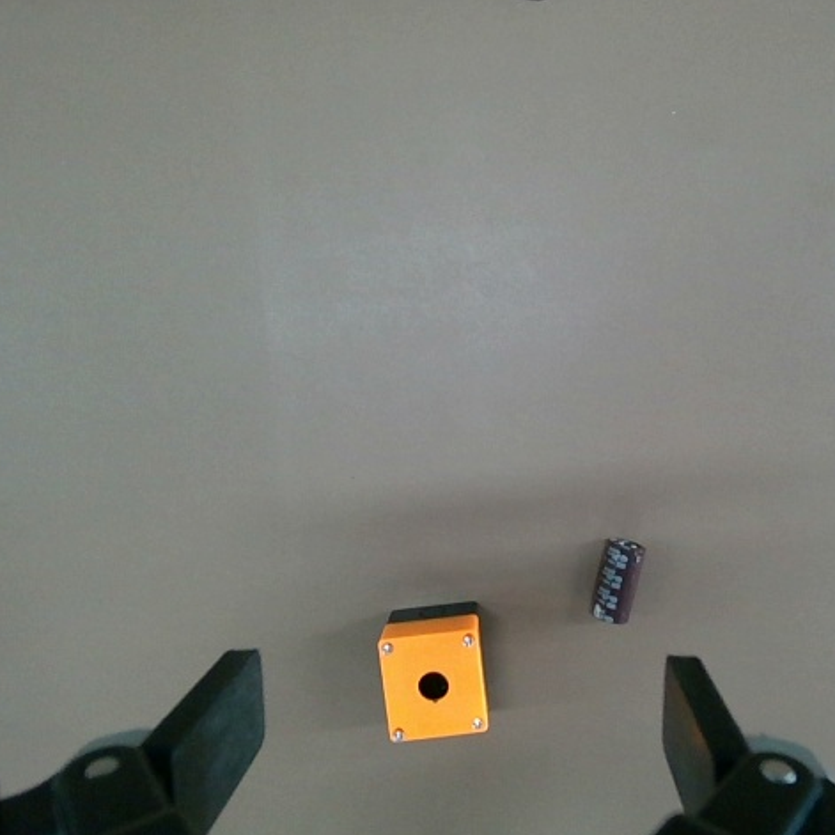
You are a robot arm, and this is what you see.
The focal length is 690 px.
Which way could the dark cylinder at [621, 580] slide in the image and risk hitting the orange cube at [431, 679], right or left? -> left
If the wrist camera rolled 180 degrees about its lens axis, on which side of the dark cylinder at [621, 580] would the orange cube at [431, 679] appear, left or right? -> right
